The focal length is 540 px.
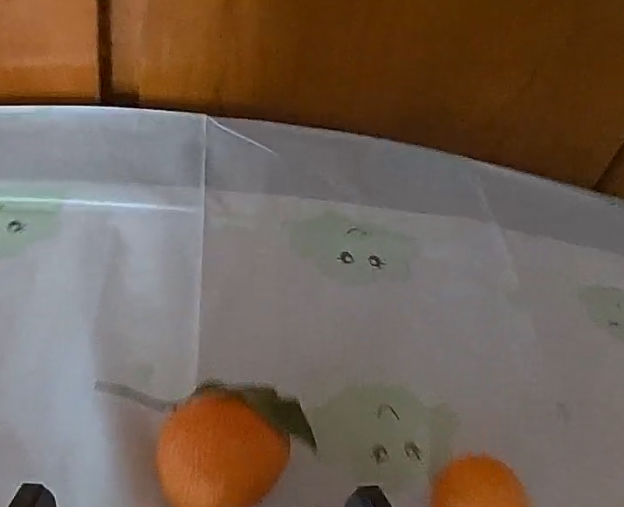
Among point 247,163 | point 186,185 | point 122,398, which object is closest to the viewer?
point 122,398

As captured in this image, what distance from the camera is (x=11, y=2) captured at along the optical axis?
0.240 meters

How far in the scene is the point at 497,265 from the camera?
0.919 feet

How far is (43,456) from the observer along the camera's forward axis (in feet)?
0.490

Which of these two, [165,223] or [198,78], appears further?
[198,78]

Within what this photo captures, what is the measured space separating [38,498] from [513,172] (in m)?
0.343

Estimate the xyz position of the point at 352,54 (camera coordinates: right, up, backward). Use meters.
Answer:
(0.028, 0.119, -0.306)

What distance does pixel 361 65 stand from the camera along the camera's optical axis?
31.3 cm

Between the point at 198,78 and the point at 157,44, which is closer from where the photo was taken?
the point at 157,44

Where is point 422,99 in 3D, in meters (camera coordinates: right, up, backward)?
(0.074, 0.101, -0.334)

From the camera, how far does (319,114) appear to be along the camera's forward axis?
0.334 m

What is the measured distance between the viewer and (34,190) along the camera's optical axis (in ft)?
0.740

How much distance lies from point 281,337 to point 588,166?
317 millimetres

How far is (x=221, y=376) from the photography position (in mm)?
190

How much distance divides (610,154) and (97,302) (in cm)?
38.9

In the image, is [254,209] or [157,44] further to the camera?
[157,44]

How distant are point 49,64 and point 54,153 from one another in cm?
7.1

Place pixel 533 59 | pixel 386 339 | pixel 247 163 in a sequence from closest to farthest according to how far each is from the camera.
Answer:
pixel 386 339
pixel 247 163
pixel 533 59

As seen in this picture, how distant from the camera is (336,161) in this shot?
29.7cm

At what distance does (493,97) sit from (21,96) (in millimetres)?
298

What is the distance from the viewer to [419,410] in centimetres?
20.6

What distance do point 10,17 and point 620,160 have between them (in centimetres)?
44.0

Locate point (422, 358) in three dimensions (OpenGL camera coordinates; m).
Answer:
(0.048, -0.043, -0.224)
